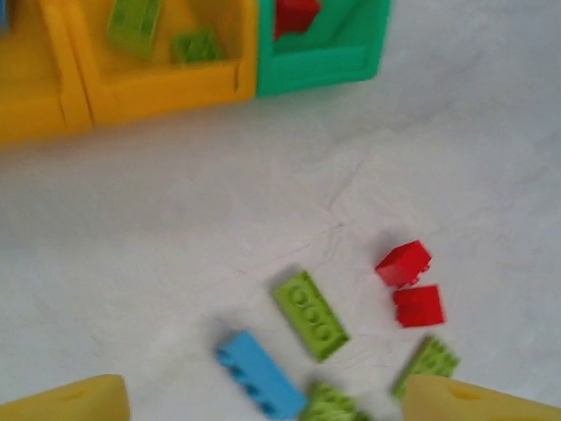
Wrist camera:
[request] If something is placed just left of the red lego at x=407, y=261 in the picture, is it on the side of the red lego at x=407, y=261 that faces the blue brick at x=255, y=371?
1. no
2. yes
[reply] 2.
[request] For someone standing across from the camera and looking straight back at it, is the red lego at x=407, y=261 to the right or left of the blue brick at x=255, y=371?
1. left
2. right
[reply] 1.
